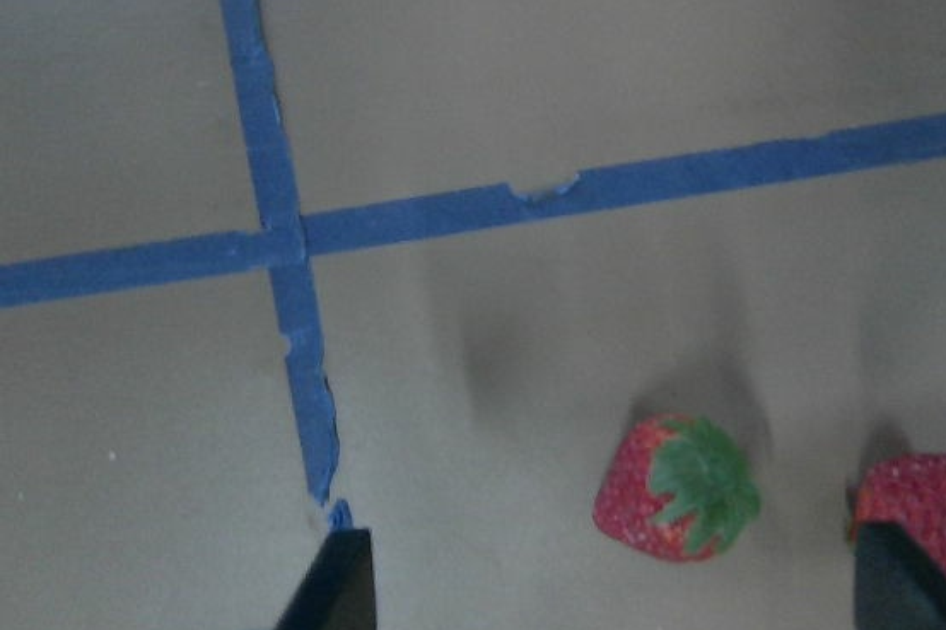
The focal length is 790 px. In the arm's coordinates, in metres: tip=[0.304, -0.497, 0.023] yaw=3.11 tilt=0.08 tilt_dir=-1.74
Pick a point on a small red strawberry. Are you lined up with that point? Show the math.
Small red strawberry: at (677, 499)
Going straight down, the gripper lands at: (603, 517)
Error right in the image ≈ 0.015 m
Error up in the image ≈ 0.007 m
Image right, in the arm's axes = (cos(yaw), sin(yaw)) = (cos(3.11), sin(3.11)) = (-1.000, 0.032)
Image up, in the arm's axes = (-sin(yaw), cos(yaw)) = (-0.032, -1.000)
Move = error right × image right + error up × image up = 0.015 × (-1.000, 0.032) + 0.007 × (-0.032, -1.000) = (-0.015, -0.007) m
Target = tip + move = (0.304, -0.497) + (-0.015, -0.007) = (0.289, -0.504) m
Length of the move = √((-0.015)² + (-0.007)²) = 0.017 m
Lined up (within 0.02 m)? 0.017 < 0.02, so yes
